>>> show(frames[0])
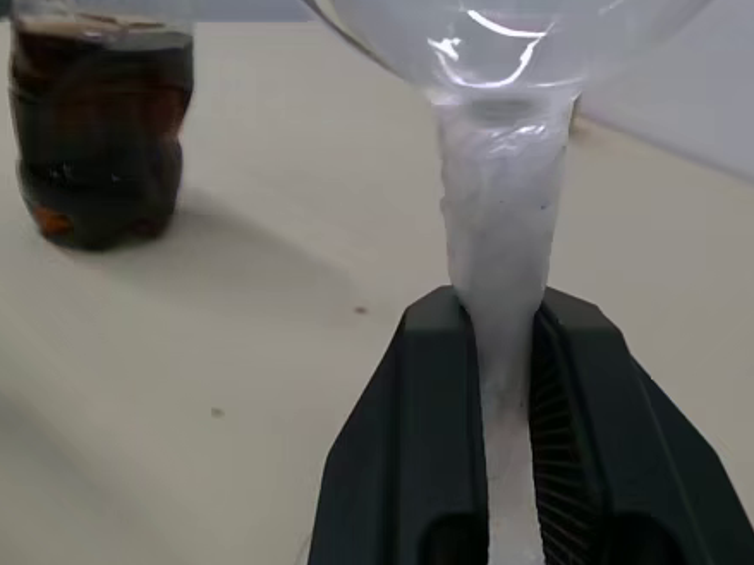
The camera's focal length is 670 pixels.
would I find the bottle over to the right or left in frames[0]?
left

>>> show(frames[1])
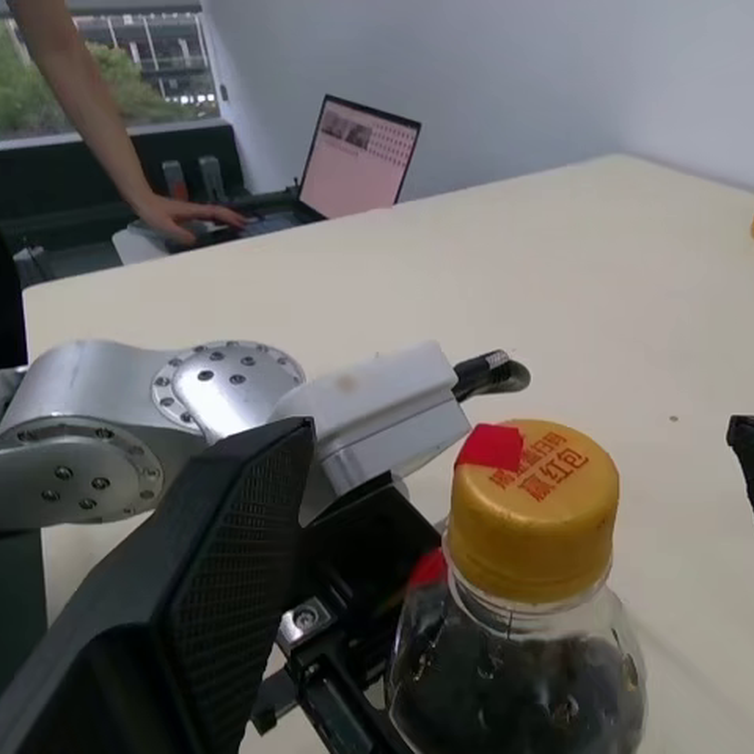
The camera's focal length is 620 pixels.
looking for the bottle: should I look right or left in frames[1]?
right

